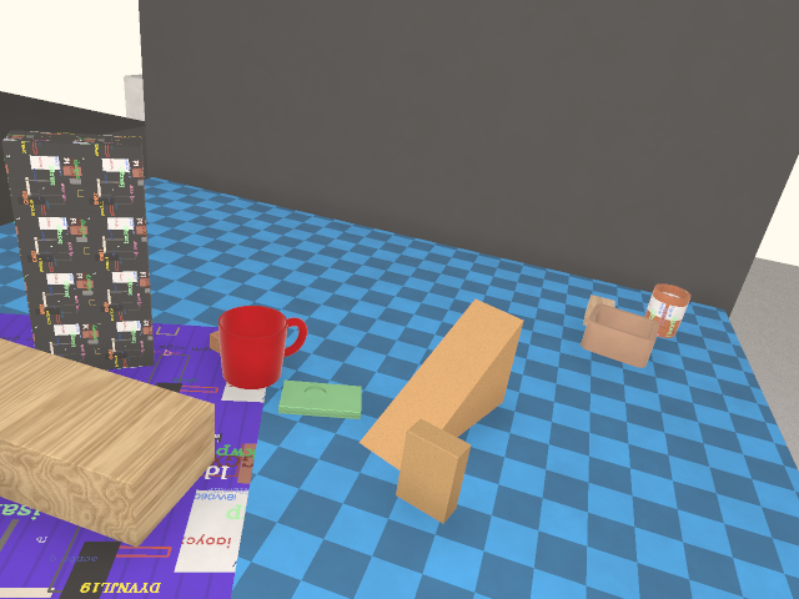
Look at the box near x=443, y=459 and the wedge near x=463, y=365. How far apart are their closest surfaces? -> 0.3 in.
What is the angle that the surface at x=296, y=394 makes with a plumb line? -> 90 deg.
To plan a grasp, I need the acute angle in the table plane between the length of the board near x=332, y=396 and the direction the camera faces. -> 84 deg.
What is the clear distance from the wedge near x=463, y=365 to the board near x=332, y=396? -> 0.9 in.
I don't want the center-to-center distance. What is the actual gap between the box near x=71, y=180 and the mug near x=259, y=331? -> 2.7 in.
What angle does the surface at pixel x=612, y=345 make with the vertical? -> 0 deg.
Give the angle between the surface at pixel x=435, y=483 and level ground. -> 90 deg.
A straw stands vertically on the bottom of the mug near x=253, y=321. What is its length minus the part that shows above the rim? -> 2.5 in.
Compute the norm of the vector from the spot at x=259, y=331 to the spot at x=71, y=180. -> 9.4 in.
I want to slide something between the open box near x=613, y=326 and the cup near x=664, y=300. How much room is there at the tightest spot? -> 1.8 in.
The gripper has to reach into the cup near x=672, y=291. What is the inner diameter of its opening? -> 1.7 in.
